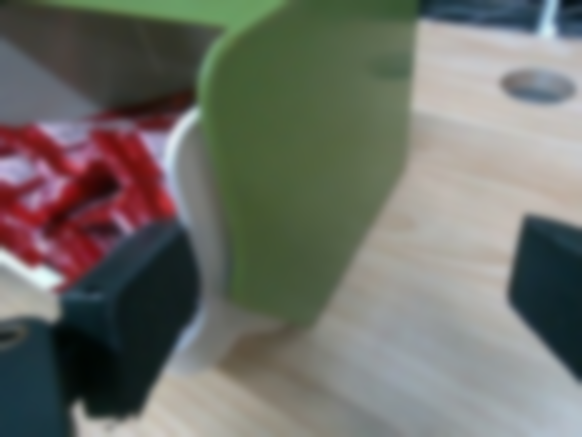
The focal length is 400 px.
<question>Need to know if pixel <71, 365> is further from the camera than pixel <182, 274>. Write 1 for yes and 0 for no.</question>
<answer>0</answer>
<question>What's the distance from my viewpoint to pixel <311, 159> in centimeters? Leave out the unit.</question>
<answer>12.4</answer>
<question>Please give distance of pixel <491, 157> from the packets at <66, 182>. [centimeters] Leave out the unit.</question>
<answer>22.0</answer>
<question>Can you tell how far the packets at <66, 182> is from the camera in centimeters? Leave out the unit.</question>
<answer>14.8</answer>
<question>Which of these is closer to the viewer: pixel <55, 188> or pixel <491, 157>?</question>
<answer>pixel <55, 188></answer>
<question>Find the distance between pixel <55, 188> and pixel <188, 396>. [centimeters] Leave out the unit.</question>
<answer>9.5</answer>
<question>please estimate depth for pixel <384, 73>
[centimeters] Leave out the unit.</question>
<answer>15.8</answer>
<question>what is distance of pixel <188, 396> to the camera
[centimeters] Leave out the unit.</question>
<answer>16.2</answer>
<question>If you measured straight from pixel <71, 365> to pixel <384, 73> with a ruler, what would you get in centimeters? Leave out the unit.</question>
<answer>14.5</answer>
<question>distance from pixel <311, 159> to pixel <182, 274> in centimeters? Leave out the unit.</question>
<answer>5.7</answer>
